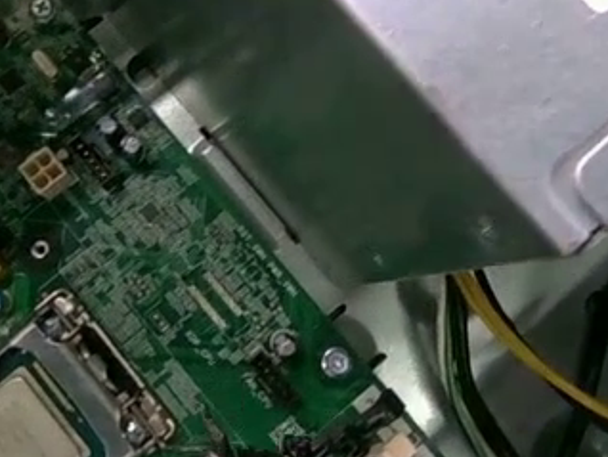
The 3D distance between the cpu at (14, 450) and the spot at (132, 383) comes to 0.035 m.
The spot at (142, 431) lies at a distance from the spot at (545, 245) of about 0.153 m.
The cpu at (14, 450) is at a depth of 0.197 m.
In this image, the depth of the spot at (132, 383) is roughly 0.205 m.
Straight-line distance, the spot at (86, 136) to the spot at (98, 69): 0.021 m.
